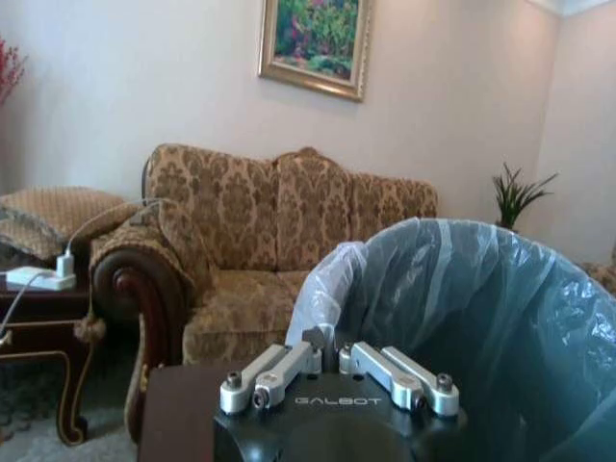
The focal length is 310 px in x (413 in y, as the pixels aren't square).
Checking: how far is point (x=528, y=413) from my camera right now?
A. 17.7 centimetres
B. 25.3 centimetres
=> B.
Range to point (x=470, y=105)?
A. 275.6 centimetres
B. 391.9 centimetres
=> A.
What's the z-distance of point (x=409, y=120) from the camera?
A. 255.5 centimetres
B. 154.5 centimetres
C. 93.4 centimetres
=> A.
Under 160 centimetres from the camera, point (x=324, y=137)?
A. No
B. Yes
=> A.
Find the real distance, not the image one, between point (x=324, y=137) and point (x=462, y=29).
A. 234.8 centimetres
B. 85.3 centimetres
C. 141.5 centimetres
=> C.
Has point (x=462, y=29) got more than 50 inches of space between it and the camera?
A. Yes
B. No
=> A.
